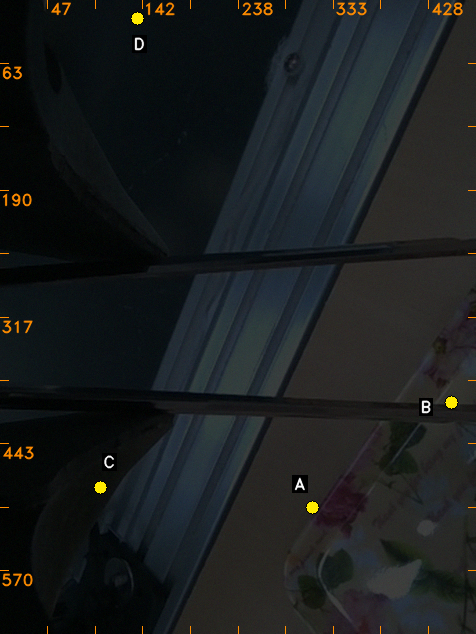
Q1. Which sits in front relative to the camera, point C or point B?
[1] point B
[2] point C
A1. [2]

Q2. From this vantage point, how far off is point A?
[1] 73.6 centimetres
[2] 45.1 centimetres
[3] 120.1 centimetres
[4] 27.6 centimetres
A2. [4]

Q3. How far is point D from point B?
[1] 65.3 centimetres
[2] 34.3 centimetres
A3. [2]

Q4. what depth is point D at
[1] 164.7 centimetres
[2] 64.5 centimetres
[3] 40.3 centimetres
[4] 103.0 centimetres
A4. [3]

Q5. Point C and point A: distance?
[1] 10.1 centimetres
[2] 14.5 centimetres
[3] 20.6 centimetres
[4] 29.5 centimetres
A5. [3]

